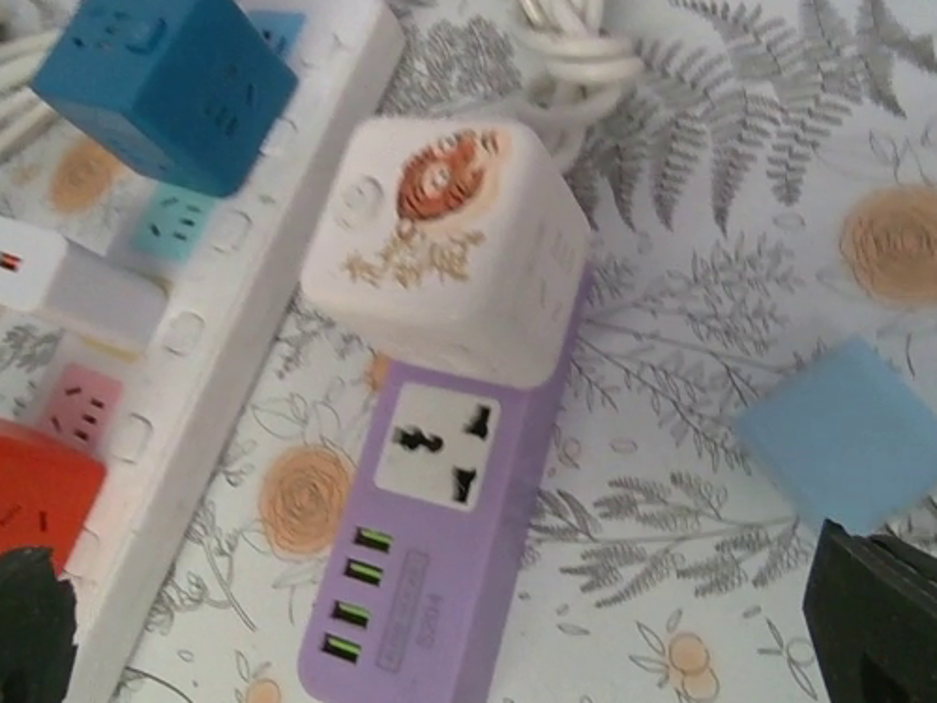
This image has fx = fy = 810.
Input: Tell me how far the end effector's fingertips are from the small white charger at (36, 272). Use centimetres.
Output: 22.0
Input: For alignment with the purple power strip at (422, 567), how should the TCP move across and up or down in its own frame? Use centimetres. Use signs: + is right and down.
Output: (-1.0, 9.5)
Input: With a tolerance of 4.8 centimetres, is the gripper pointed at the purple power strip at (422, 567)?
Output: no
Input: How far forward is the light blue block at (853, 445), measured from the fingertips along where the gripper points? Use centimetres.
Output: 10.0
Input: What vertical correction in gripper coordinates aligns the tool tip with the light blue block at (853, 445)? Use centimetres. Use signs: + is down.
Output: 4.9
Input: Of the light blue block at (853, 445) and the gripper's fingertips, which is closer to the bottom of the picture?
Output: the gripper's fingertips
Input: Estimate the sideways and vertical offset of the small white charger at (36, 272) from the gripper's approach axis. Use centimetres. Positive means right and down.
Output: (-13.9, 3.2)
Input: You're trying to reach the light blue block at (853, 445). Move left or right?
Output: right
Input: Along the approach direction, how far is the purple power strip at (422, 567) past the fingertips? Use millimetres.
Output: 104
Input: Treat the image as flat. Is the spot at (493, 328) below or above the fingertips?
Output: above
